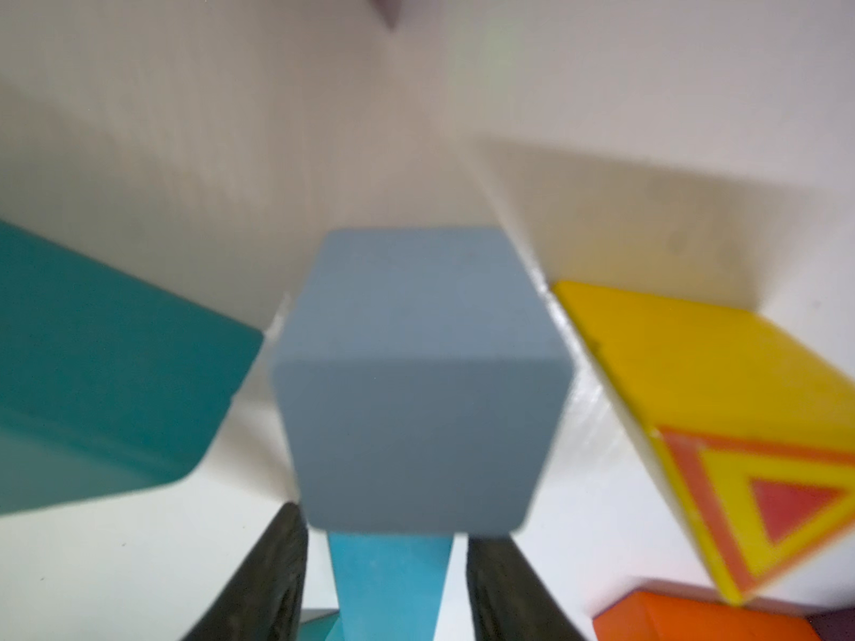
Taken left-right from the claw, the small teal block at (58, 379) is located 4.3 cm to the left.
